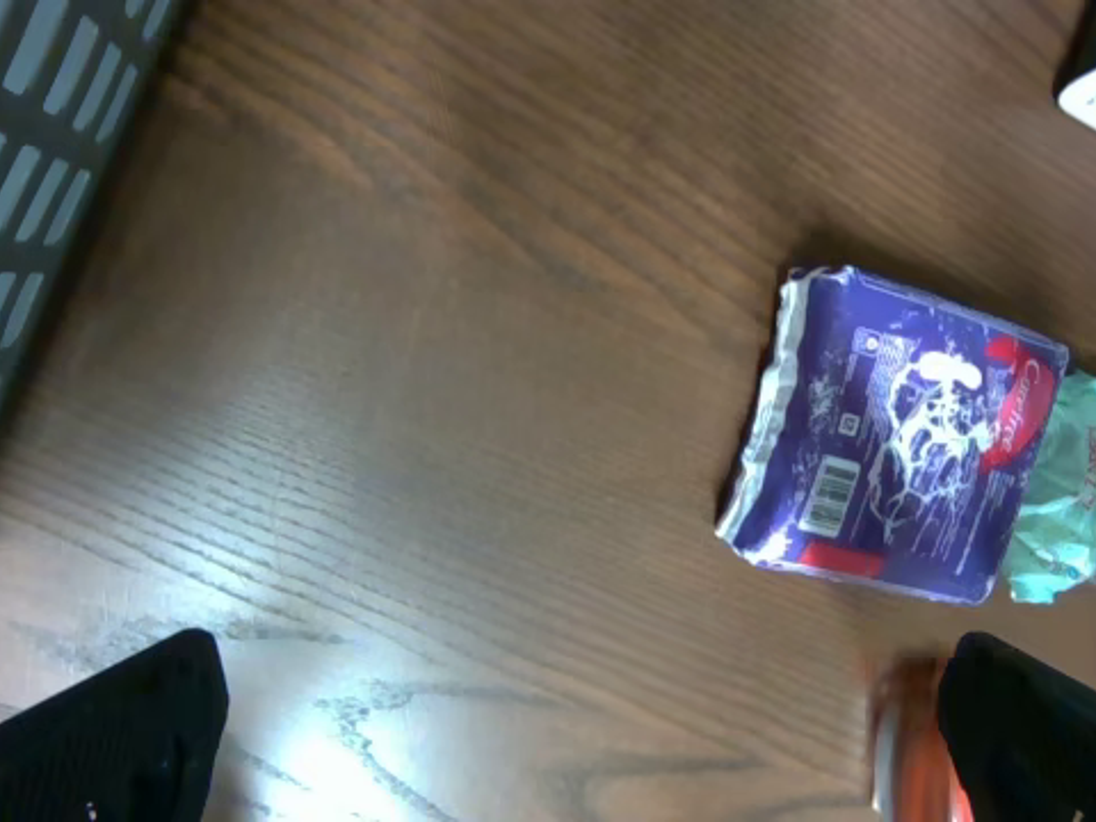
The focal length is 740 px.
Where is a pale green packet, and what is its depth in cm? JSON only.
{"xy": [1078, 494], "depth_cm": 34.9}
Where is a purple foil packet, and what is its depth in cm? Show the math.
Position in the image: (905, 400)
Edge pixels: (841, 578), (933, 298)
Size in the image = √((933 − 841)² + (578 − 298)²) = 295 px
Actual size ≈ 12.2 cm
Depth = focal length × actual size ÷ size in the image = 740 × 12.2 ÷ 295 = 30.6 cm
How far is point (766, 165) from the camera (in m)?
0.338
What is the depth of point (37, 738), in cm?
6.5
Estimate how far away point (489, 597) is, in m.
0.336
